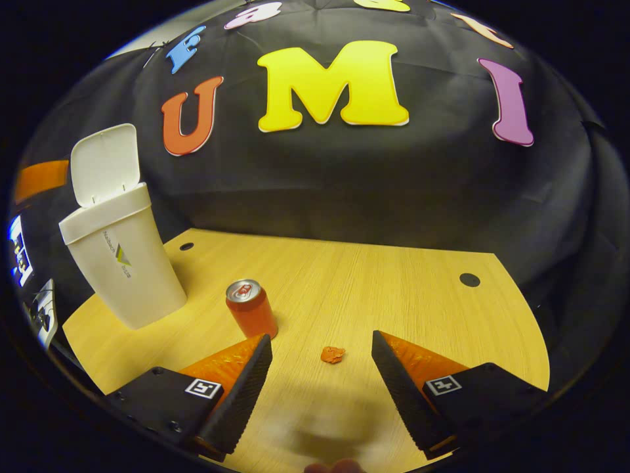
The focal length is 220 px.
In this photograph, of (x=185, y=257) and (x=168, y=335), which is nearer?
(x=168, y=335)

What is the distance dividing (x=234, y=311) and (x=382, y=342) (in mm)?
208

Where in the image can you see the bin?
[121, 263]

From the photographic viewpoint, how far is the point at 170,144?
0.53m

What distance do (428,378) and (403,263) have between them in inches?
17.49

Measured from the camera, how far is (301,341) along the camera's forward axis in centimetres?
29.5

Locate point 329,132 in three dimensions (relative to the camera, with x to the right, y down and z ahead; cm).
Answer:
(3.1, -26.6, 41.9)

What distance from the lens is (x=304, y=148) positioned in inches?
17.94

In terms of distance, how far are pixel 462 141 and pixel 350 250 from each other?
0.43 meters

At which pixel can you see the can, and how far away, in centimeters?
[251,309], 25.3 centimeters

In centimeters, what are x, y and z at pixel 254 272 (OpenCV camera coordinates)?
(-14.5, 9.6, 48.0)

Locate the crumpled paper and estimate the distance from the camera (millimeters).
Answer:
[333, 355], 249 millimeters

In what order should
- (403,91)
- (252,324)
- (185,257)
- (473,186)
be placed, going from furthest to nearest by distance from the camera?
(185,257), (473,186), (403,91), (252,324)

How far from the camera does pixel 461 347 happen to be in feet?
0.76

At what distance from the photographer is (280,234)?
63.1 centimetres

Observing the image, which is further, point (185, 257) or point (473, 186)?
point (185, 257)

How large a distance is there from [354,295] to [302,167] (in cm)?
35.1

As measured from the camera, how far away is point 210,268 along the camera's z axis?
494 millimetres

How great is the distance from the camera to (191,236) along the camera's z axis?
2.251ft

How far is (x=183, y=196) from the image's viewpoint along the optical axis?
2.071 ft
